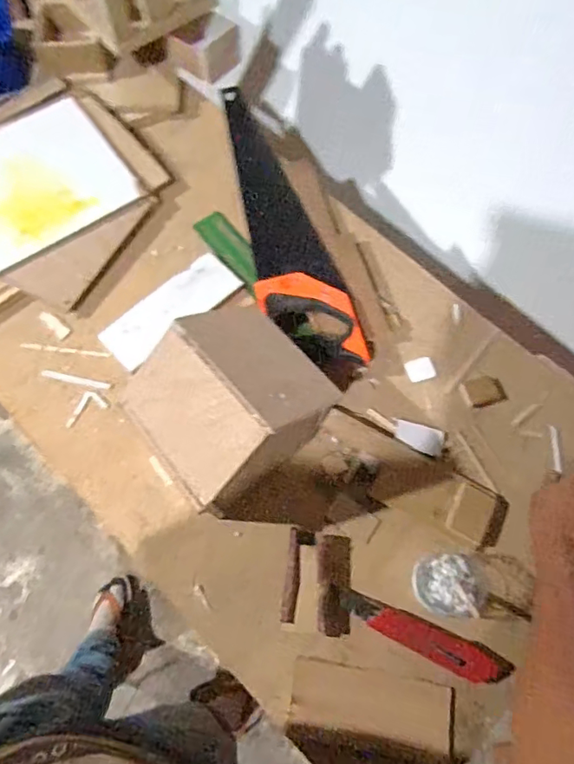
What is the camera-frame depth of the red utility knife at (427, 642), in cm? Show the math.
Edge pixels: (339, 600), (510, 676)
Actual size across the view ~ 20.0 cm
Apparent size = sqrt((510 - 339)**2 + (676 - 600)**2) = 187 px
Focal length ~ 540 px
Depth = focal length * actual size / apparent size = 540 * 20.0 / 187 = 57.8 cm
